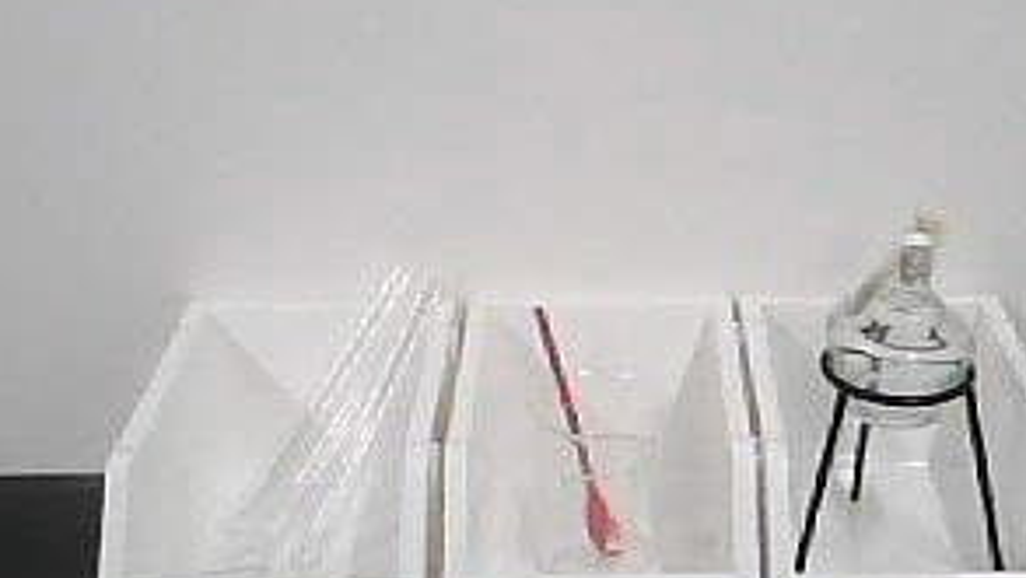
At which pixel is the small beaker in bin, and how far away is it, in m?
(628, 471), 0.993 m
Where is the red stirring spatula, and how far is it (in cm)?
(607, 534), 95.4 cm
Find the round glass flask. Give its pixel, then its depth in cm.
(901, 352), 91.5 cm
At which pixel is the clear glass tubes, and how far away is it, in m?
(320, 527), 0.966 m
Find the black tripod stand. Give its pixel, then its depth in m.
(971, 380), 0.968 m
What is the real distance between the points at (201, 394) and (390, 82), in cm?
21.1
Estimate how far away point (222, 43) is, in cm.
94.2
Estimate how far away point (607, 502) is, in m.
0.966
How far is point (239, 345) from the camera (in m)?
1.000
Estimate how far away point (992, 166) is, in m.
0.988
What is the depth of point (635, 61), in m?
0.959
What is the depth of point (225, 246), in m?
0.991
